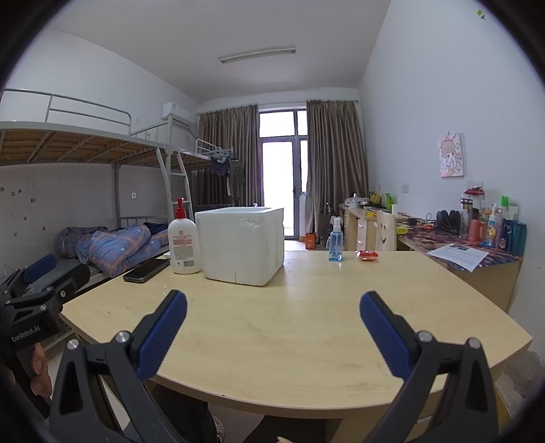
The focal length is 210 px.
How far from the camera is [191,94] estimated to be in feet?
11.205

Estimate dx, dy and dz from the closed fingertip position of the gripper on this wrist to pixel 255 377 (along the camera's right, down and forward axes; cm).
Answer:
(-2.1, 13.0, 6.9)

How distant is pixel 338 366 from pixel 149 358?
0.224m

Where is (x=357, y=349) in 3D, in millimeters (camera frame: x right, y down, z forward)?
(114, 158, 232)

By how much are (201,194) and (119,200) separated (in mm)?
2067

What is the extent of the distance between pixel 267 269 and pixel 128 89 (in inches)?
132.47

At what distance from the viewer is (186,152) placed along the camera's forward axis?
87.99 inches

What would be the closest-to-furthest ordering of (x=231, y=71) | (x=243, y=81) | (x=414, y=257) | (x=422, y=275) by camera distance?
(x=422, y=275)
(x=414, y=257)
(x=231, y=71)
(x=243, y=81)

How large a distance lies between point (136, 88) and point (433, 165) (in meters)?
3.844

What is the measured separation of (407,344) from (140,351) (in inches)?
4.10

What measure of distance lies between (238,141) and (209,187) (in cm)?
110.1

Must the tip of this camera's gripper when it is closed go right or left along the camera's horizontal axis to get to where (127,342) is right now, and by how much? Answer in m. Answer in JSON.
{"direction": "left", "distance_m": 0.058}

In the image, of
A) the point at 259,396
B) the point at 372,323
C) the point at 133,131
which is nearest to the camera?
the point at 372,323

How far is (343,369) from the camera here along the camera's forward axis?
0.200 m

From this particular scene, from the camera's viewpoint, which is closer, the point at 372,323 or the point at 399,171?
the point at 372,323

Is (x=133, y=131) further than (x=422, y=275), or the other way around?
(x=133, y=131)

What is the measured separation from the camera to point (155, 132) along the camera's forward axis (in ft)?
9.049

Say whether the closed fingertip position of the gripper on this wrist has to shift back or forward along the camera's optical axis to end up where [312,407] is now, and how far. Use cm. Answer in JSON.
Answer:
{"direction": "forward", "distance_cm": 2.2}

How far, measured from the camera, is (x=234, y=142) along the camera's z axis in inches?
150.76

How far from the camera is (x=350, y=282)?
450 mm

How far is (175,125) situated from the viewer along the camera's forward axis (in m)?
3.264

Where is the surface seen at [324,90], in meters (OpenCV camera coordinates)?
(1.021, -2.821, 3.372)

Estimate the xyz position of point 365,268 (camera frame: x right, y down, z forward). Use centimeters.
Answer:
(25.7, 10.0, 53.3)

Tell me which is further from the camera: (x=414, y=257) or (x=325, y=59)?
(x=325, y=59)

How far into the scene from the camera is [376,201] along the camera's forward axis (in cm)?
270.8

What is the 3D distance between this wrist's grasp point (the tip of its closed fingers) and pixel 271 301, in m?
0.272

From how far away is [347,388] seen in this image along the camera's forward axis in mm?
169
